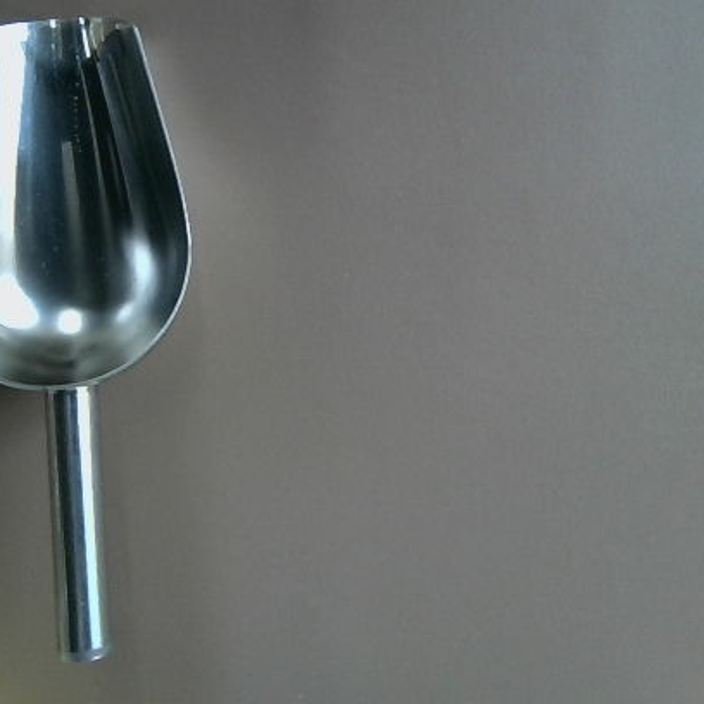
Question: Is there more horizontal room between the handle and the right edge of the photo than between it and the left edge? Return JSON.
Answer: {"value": "yes"}

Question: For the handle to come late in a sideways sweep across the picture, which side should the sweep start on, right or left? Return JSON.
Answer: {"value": "right"}

